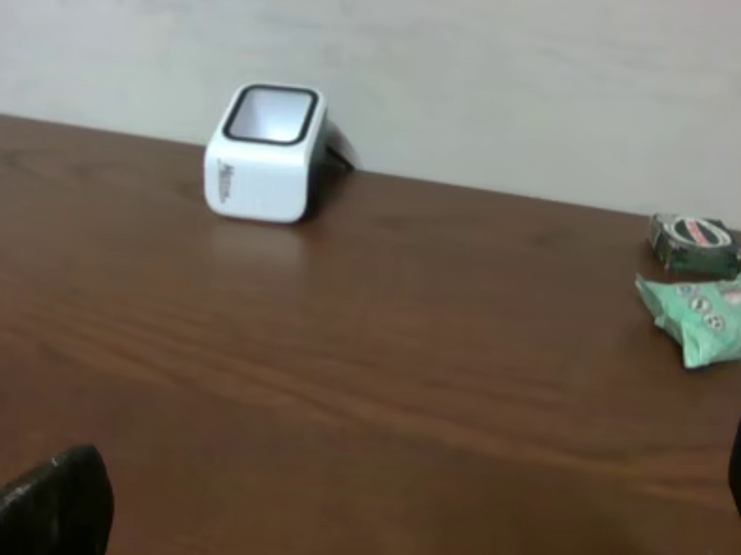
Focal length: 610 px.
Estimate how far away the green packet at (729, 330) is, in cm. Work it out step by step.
Physical span ≈ 5.3 cm
Opposite edges: (729, 282), (730, 359)
Apparent span = √((730 − 729)² + (359 − 282)²) = 77 px
Depth = focal length × physical span ÷ apparent span = 610 × 5.3 ÷ 77 = 42.0 cm
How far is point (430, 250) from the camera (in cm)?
50.7
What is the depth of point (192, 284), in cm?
43.7
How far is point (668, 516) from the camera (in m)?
0.29
